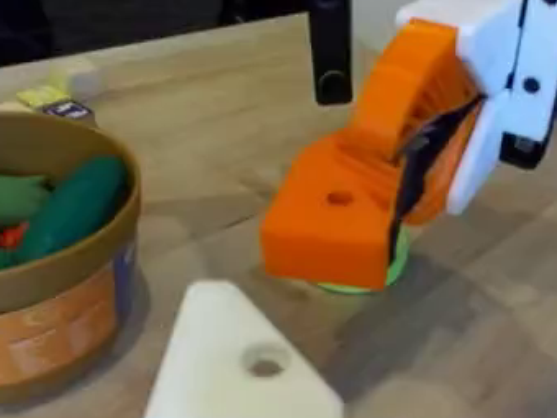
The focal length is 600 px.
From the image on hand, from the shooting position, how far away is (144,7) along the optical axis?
2.92 meters

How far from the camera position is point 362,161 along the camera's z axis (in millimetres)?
198

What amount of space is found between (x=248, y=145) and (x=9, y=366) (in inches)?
11.80

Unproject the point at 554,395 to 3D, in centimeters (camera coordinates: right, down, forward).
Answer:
(16.5, 11.2, 34.0)

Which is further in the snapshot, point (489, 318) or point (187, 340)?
point (489, 318)

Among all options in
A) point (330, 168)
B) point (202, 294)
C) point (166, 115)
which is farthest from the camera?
point (166, 115)

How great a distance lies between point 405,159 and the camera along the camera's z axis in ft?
0.67

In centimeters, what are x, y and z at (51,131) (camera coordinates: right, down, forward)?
(-12.6, -4.3, 35.2)

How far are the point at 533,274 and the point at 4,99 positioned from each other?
1.539 ft

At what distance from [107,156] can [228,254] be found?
117mm

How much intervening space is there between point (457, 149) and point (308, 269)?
10.5 cm

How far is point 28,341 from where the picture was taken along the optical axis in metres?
0.28

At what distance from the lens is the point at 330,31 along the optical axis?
0.38 m

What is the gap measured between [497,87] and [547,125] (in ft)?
0.12

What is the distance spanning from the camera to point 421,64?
202 millimetres

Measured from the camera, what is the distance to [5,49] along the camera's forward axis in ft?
4.91

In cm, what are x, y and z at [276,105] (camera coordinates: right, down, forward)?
(-0.1, -10.3, 60.3)

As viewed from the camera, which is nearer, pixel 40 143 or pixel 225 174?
pixel 40 143

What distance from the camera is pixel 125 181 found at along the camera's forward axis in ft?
1.05

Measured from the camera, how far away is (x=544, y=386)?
1.133 feet

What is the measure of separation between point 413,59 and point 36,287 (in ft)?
0.58

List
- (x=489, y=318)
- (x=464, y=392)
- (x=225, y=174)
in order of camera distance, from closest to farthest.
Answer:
(x=464, y=392), (x=489, y=318), (x=225, y=174)

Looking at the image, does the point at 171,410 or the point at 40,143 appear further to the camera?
the point at 40,143
